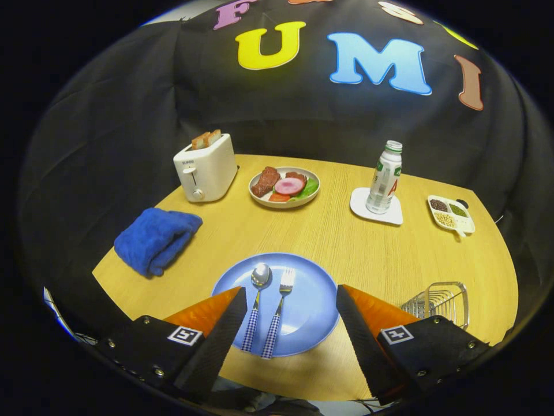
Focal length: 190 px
<question>Camera-to-bottle at pixel (384, 178) range?</question>
<answer>36.0 centimeters.</answer>
<question>20 centimeters — is the folded blue towel at pixel (156, 240) closer than that to the camera? True or false?</question>
<answer>False.</answer>
<question>From the camera's viewpoint, is point (310, 108) closer in than the blue plate at pixel (308, 307)? True or false?</question>
<answer>False.</answer>
<question>Give me the range from the camera to the white toaster at pixel (205, 168).</question>
<answer>45.5 centimeters.</answer>
<question>Point (385, 283) — depth?</question>
<answer>26.7 centimeters.</answer>
<question>Nearer to camera: the spoon at pixel (257, 301), or point (273, 114)?</question>
<answer>The spoon at pixel (257, 301).</answer>
<question>How far away does the fork at pixel (280, 309) sit from the point where this was shot?</question>
<answer>24.7 centimeters.</answer>
<question>Please tell me the depth of point (281, 140) as seen from the camera.</question>
<answer>80.7 centimeters.</answer>
